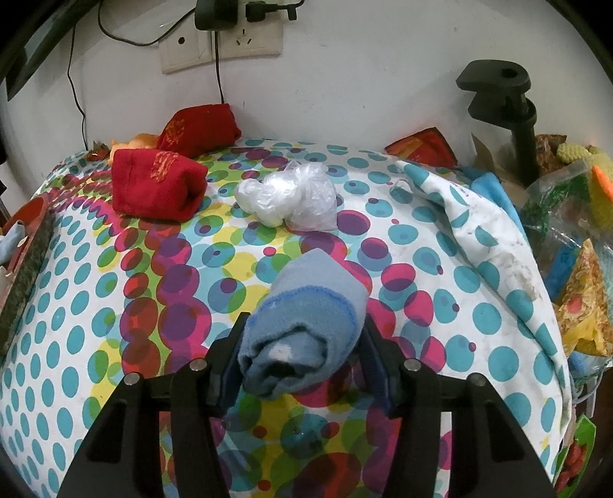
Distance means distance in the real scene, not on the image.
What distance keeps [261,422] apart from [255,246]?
0.376 ft

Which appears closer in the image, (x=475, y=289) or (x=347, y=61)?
(x=475, y=289)

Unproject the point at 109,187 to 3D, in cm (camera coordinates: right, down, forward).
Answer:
(-26.9, -9.9, 23.0)

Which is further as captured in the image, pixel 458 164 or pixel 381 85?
pixel 458 164

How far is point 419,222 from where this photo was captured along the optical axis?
0.604 feet

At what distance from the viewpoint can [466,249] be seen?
0.483 ft

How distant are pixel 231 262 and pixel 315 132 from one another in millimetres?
203

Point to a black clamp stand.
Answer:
(510, 103)

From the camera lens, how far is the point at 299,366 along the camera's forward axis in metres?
0.07

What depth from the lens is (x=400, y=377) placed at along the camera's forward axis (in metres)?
0.07

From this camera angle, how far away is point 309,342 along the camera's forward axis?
7.4 cm

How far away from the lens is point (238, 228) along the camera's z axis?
6.90 inches

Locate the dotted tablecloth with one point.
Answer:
(96, 344)

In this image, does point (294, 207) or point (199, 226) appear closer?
point (294, 207)

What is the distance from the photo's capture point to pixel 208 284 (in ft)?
0.47

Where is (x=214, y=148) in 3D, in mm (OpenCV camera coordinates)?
(-112, -138, 253)

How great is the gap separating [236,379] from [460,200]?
0.602 feet

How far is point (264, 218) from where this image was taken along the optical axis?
16.0cm

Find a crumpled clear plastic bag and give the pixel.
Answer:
(287, 199)

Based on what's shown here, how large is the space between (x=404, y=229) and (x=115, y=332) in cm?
23.0
